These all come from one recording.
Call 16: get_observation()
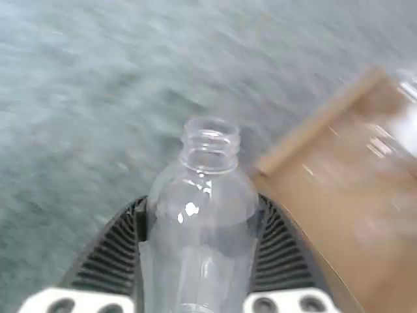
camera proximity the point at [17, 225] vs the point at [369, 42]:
the point at [17, 225]
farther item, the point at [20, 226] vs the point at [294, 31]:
the point at [294, 31]
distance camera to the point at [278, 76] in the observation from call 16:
291 mm
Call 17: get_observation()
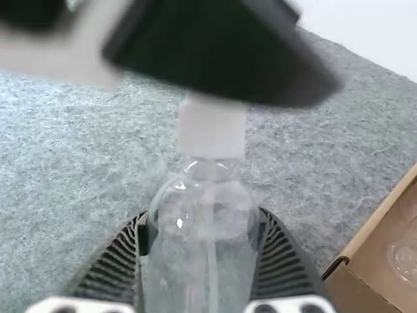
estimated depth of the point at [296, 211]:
282 mm
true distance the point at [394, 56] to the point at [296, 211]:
356 mm
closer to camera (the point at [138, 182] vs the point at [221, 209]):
the point at [221, 209]
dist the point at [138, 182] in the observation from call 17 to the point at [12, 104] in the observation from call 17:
177 mm
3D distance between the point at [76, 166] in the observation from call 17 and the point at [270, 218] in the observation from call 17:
207 mm
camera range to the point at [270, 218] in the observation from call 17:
120 mm
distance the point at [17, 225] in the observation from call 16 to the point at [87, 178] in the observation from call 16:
60 mm
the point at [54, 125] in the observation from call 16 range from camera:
242 mm
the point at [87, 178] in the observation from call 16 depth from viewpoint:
239 mm
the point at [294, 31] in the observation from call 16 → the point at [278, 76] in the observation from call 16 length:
57 mm
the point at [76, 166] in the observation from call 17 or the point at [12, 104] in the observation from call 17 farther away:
the point at [12, 104] in the observation from call 17
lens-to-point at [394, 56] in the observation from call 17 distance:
473 mm
